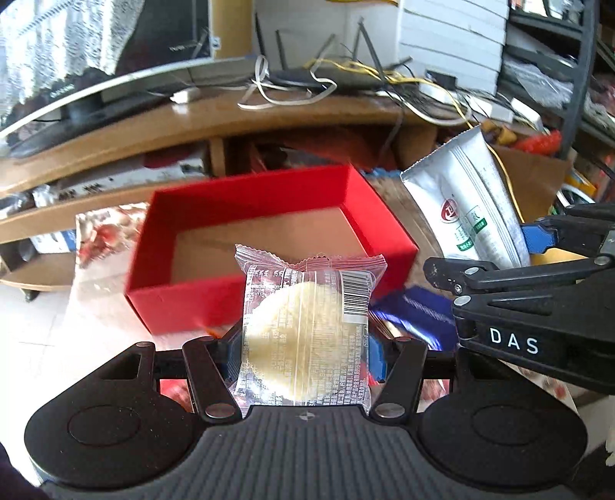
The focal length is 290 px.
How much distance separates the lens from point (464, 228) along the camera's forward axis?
12.8 centimetres

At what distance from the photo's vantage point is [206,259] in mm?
343

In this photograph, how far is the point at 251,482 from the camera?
39 mm

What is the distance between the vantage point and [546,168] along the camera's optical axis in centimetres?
48.1

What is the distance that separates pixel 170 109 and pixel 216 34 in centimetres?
18.0

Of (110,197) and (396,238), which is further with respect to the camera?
(110,197)

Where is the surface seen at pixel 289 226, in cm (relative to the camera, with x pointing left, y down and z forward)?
(2.4, -4.5, 39.2)

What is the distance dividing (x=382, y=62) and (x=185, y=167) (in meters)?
0.624

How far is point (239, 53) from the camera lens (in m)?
0.458

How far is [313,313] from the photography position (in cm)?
12.3

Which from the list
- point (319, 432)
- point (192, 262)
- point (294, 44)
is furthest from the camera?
point (294, 44)

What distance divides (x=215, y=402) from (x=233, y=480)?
2.6 cm

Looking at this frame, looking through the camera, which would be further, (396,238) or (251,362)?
(396,238)

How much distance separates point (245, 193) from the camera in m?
0.376

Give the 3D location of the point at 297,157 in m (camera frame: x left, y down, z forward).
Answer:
(0.018, -0.197, 0.535)

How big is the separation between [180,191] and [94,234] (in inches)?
7.47

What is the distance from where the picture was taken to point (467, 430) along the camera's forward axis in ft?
0.156

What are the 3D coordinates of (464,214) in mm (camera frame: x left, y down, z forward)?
(-79, -23, 128)

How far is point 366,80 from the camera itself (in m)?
0.497

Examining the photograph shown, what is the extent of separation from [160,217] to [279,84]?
37.1 centimetres

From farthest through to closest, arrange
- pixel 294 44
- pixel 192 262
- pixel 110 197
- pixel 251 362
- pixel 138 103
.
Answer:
pixel 294 44
pixel 138 103
pixel 110 197
pixel 192 262
pixel 251 362

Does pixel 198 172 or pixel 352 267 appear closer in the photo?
pixel 352 267

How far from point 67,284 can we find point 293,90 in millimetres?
636
